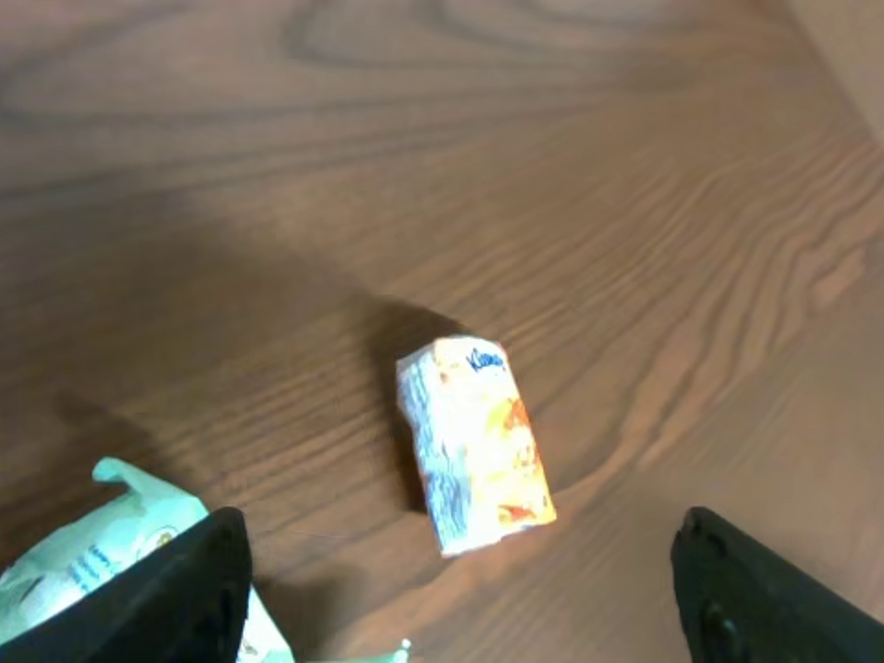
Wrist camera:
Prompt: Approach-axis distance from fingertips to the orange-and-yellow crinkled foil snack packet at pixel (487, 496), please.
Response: Roughly 93 millimetres

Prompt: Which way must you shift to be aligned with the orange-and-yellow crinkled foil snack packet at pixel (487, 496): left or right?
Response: Right

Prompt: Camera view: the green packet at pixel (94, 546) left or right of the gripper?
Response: Left

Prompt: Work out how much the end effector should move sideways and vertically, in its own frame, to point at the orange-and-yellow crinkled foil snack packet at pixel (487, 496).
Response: Right: 11 millimetres, then down: 72 millimetres

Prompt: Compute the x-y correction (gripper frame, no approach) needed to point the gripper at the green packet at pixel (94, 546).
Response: Left: 91 millimetres, then down: 43 millimetres

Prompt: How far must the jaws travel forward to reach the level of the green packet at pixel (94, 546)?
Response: Roughly 40 millimetres

